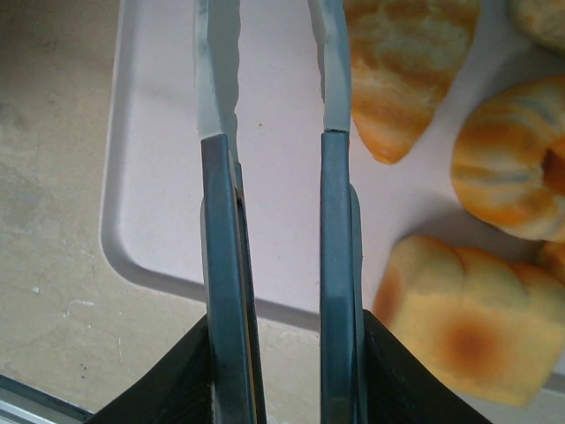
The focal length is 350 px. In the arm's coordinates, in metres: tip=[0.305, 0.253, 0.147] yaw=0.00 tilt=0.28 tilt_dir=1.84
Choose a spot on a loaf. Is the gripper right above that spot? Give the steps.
Loaf: pixel (477, 318)
Spot straight below the gripper: (304, 215)
Error right in the picture ~ 0.093 m
Error up in the picture ~ -0.043 m
Picture right, in the arm's axes = (cos(yaw), sin(yaw)) = (cos(0.00), sin(0.00)) = (1.000, 0.000)
Picture up, in the arm's axes = (-sin(yaw), cos(yaw)) = (0.000, 1.000)
Move = error right * picture right + error up * picture up = 0.093 * (1.000, 0.000) + (-0.043) * (0.000, 1.000) = (0.093, -0.043) m
New position = tip + move = (0.305, 0.253) + (0.093, -0.043) = (0.398, 0.210) m
Length of the move = sqrt(0.093**2 + (-0.043)**2) = 0.102 m
Lined up (within 0.02 m)? 0.102 >= 0.02, so no
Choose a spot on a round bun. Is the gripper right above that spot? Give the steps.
Round bun: pixel (512, 177)
Spot straight below the gripper: (304, 215)
Error right in the picture ~ 0.104 m
Error up in the picture ~ 0.031 m
Picture right, in the arm's axes = (cos(yaw), sin(yaw)) = (cos(0.00), sin(0.00)) = (1.000, 0.000)
Picture up, in the arm's axes = (-sin(yaw), cos(yaw)) = (0.000, 1.000)
Move = error right * picture right + error up * picture up = 0.104 * (1.000, 0.000) + 0.031 * (0.000, 1.000) = (0.104, 0.031) m
New position = tip + move = (0.305, 0.253) + (0.104, 0.031) = (0.409, 0.284) m
Length of the move = sqrt(0.104**2 + 0.031**2) = 0.109 m
Lined up (within 0.02 m)? 0.109 >= 0.02, so no
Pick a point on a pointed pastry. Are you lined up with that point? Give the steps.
Pointed pastry: pixel (401, 80)
Spot straight below the gripper: (304, 215)
Error right in the picture ~ 0.050 m
Error up in the picture ~ 0.078 m
Picture right, in the arm's axes = (cos(yaw), sin(yaw)) = (cos(0.00), sin(0.00)) = (1.000, 0.000)
Picture up, in the arm's axes = (-sin(yaw), cos(yaw)) = (0.000, 1.000)
Move = error right * picture right + error up * picture up = 0.050 * (1.000, 0.000) + 0.078 * (0.000, 1.000) = (0.050, 0.078) m
New position = tip + move = (0.305, 0.253) + (0.050, 0.078) = (0.355, 0.331) m
Length of the move = sqrt(0.050**2 + 0.078**2) = 0.093 m
Lined up (within 0.02 m)? 0.093 >= 0.02, so no
